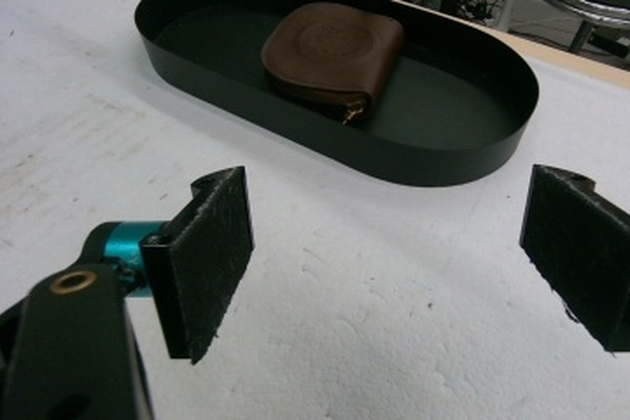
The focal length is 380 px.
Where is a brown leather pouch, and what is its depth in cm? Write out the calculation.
Location: (333, 46)
Endpoints: (276, 27), (386, 79)
Apparent span = sqrt((386 - 276)^2 + (79 - 27)^2) = 122 px
Real span: about 8.7 cm
Depth = focal length * real span / apparent span = 380 * 8.7 / 122 = 27.1 cm
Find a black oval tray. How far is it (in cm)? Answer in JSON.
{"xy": [440, 133], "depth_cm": 25.2}
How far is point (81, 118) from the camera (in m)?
0.240
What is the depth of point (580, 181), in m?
0.094
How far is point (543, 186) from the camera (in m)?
0.100
